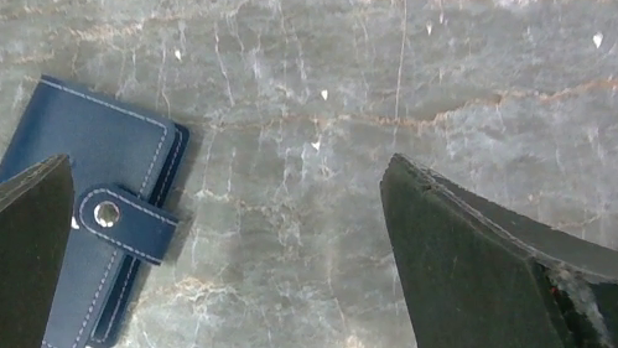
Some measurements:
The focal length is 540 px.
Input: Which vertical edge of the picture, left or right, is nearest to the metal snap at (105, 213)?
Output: left
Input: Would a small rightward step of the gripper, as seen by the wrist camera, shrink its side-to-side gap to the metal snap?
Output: no
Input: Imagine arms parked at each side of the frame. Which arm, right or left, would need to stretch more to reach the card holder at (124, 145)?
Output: right
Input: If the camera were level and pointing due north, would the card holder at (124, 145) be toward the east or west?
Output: west
